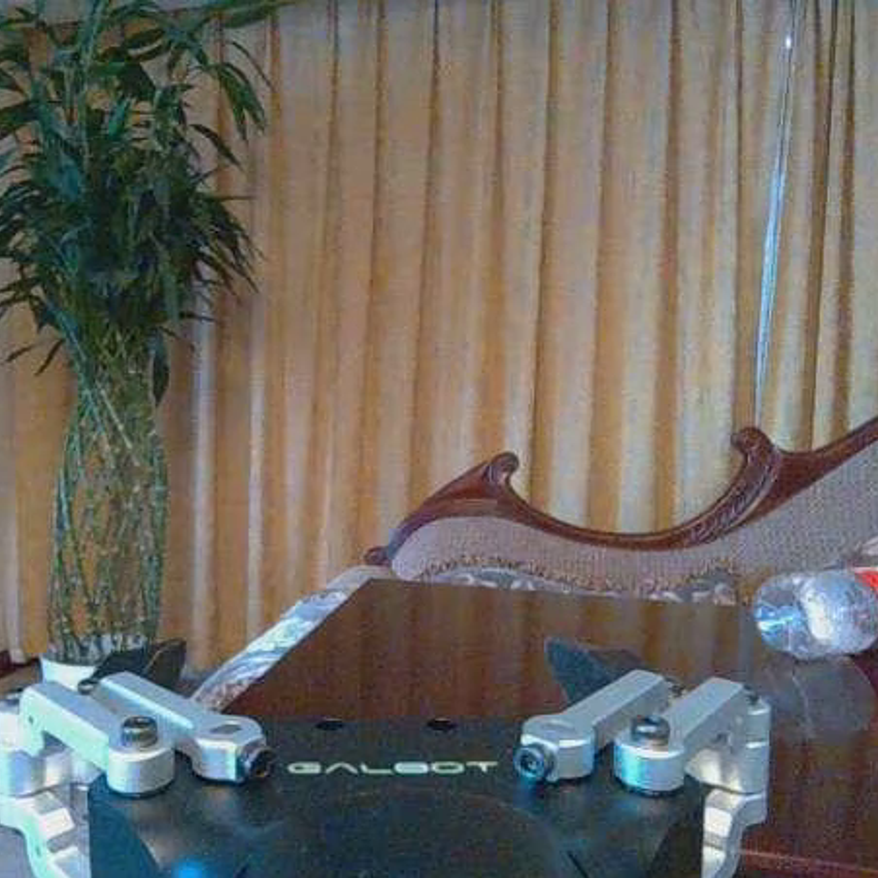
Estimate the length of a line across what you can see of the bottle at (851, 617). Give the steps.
Real size ≈ 6.1 cm
Edges: (847, 568), (854, 651)
Size in pixels = sqrt((854 - 847)^2 + (651 - 568)^2) = 83 px
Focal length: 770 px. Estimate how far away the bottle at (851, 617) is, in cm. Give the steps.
Depth = focal length * real size / size in pixels = 770 * 6.1 / 83 = 56.6 cm
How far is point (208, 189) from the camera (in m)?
2.566
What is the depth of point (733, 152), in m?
2.195
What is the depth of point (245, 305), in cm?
259.7
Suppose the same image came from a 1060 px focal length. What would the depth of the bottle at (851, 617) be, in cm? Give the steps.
Depth = focal length * real size / size in pixels = 1060 * 6.1 / 83 = 77.9 cm
